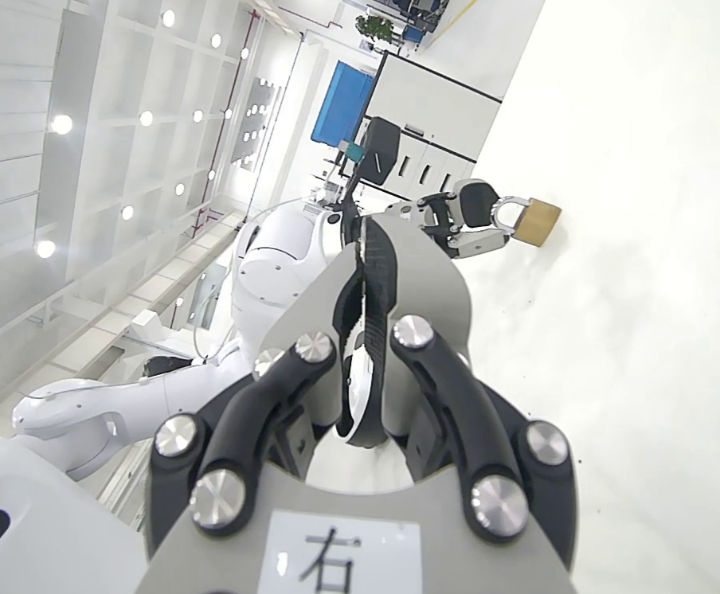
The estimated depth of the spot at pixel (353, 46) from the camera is 551.2 cm.
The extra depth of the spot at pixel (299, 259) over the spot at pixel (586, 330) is 9.3 cm.
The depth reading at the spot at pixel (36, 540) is 36.0 cm.
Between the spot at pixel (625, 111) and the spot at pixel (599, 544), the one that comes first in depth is the spot at pixel (599, 544).
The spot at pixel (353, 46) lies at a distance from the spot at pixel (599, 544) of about 669.7 cm.
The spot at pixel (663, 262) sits 25.0 cm from the camera.
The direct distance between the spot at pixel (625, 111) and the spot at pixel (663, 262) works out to 15.5 cm.
